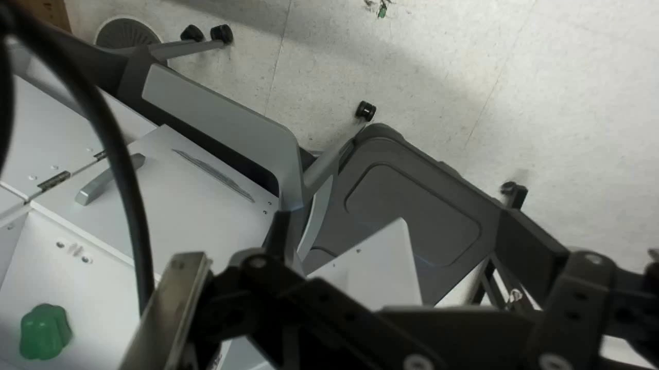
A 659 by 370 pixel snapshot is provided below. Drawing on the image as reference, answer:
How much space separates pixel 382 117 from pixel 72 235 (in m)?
0.918

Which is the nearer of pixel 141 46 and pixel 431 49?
pixel 141 46

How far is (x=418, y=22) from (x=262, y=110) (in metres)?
0.531

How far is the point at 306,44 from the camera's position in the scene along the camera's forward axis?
3.618 feet

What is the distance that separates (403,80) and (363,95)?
0.124 m

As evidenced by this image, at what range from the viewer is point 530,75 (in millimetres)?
1078

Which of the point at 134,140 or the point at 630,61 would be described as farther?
the point at 630,61

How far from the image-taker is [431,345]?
0.279 ft

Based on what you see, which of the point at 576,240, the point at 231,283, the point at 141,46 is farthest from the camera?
the point at 576,240

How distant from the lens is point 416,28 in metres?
1.056

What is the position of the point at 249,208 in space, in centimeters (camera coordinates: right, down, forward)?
(-13.1, 3.8, 62.0)

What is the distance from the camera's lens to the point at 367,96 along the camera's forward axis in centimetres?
114.9

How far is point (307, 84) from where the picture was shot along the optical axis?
115.0 centimetres

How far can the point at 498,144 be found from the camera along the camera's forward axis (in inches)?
46.00

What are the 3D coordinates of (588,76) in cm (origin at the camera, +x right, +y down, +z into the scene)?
(72.7, -30.6, 106.2)

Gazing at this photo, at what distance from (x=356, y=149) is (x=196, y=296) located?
813mm

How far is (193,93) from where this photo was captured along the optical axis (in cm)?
49.2

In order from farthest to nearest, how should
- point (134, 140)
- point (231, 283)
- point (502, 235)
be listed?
point (134, 140)
point (502, 235)
point (231, 283)

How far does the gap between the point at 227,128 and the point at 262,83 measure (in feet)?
2.319

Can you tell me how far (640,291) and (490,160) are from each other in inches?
45.79

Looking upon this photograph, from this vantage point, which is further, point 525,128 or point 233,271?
point 525,128

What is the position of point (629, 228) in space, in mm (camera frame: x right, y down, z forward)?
(975, 142, 1229)

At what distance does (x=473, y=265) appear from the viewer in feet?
3.295
